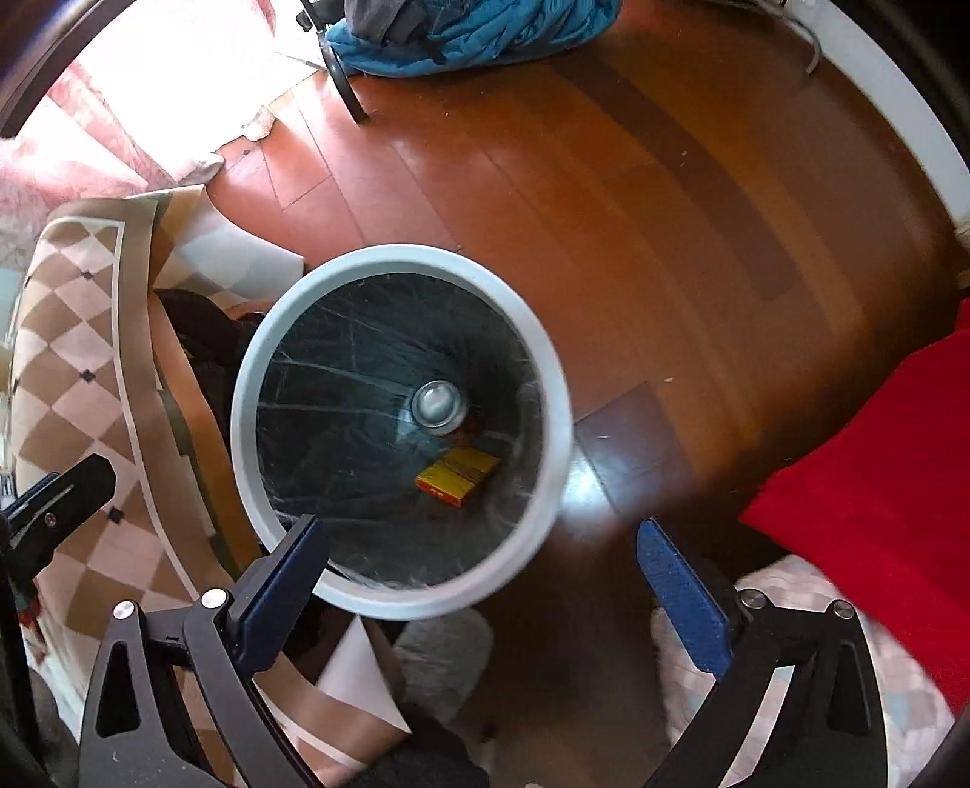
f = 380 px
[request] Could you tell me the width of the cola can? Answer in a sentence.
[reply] The width of the cola can is 5.4 centimeters.
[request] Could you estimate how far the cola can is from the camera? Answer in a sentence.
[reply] The z-distance from the camera to the cola can is 35.8 centimeters.
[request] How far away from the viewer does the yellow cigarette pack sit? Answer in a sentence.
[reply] The yellow cigarette pack appears at a camera distance of 41.9 centimeters.
